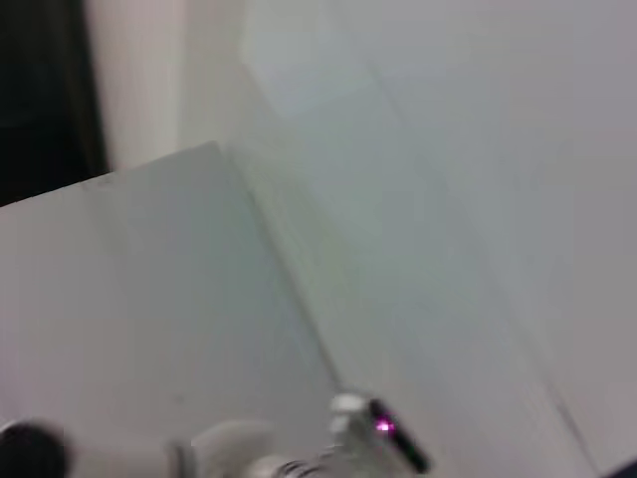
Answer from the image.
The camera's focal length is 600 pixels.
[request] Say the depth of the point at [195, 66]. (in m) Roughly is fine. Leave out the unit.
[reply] 1.6
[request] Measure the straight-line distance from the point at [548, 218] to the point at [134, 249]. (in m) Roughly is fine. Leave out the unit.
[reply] 1.2
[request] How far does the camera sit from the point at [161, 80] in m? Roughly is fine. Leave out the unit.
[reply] 2.0
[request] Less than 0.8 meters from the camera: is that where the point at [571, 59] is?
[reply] Yep.
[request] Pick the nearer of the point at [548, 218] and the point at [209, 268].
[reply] point at [548, 218]
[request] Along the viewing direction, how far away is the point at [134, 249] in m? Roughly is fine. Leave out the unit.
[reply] 1.6
